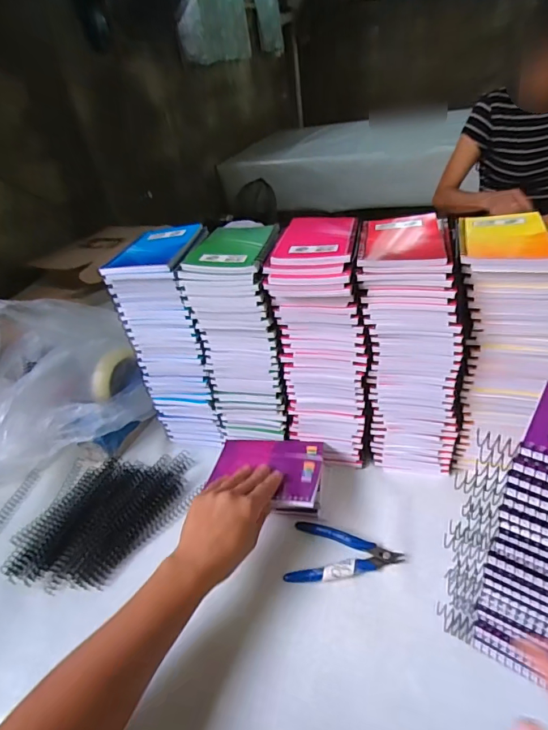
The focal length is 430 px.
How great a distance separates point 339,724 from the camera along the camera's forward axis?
35.8 cm

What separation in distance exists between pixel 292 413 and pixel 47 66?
1.417m

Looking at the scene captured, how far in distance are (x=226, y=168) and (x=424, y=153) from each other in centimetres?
102.3

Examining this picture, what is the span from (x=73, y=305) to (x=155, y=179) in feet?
4.393

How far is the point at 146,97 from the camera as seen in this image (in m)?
1.702

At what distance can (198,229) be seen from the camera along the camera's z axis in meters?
0.541

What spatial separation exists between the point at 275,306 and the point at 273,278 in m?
0.034

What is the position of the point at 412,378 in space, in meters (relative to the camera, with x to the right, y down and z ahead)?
(0.151, 0.015, 0.469)

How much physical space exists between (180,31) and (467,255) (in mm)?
2049

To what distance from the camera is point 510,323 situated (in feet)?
1.402

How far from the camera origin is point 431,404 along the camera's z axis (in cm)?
48.5

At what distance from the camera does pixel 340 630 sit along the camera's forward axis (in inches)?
16.02

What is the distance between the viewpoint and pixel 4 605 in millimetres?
452

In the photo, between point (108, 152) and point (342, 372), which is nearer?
point (342, 372)

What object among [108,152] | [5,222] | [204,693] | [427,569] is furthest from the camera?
[108,152]

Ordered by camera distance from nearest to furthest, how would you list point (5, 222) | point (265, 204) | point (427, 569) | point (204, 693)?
point (204, 693), point (427, 569), point (5, 222), point (265, 204)

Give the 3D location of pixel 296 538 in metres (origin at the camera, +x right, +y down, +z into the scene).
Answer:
(0.026, 0.194, 0.483)

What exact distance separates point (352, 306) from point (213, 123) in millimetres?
2199

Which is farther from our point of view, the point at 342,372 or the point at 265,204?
the point at 265,204

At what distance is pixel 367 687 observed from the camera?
37.4cm

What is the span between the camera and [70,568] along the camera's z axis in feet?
1.583

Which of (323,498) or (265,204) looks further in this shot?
(265,204)

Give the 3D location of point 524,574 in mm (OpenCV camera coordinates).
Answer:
(185, 155, 319)
